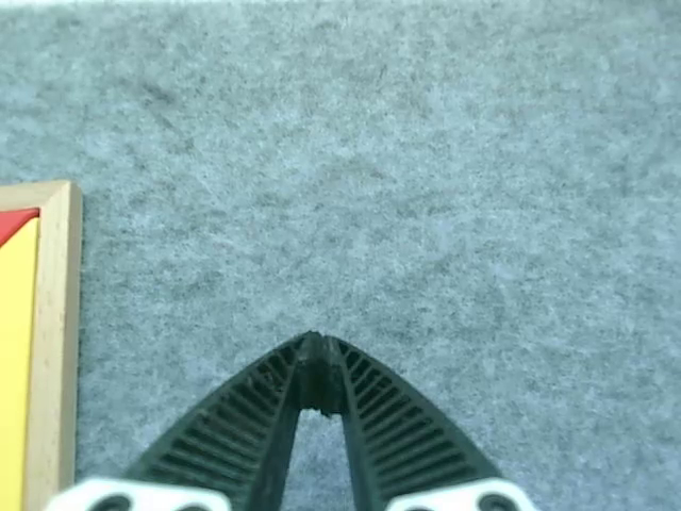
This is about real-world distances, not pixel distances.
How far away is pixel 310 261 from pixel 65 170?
0.093 metres

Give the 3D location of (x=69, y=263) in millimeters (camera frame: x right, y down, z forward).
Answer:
(-90, 2, 153)

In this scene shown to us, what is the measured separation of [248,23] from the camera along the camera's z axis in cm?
19.0

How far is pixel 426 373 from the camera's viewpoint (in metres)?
0.151

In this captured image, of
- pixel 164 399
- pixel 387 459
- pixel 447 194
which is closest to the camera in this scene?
pixel 387 459

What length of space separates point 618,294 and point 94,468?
0.173 meters

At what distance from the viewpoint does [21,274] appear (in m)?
0.149

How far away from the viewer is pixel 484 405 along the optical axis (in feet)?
0.490

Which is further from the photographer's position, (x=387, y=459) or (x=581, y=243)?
(x=581, y=243)

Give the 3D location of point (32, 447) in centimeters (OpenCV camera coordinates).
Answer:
(-9.0, 5.4, 13.5)

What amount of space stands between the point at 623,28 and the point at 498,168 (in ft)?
0.284

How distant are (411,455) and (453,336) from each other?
0.073m

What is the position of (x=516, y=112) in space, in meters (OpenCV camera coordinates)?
(0.062, -0.054, 0.181)

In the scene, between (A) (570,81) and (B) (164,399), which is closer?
(B) (164,399)

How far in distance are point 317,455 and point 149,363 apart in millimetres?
59

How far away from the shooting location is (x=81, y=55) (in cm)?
18.4

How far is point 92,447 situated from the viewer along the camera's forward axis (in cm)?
14.3

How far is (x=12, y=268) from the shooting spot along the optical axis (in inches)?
5.89

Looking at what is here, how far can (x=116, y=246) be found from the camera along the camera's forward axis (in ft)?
0.531

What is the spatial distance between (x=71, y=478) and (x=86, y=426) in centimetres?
1.5

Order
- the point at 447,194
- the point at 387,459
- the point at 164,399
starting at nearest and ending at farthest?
the point at 387,459 < the point at 164,399 < the point at 447,194

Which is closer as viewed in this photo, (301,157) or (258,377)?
(258,377)

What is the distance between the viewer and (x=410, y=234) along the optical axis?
0.539 ft
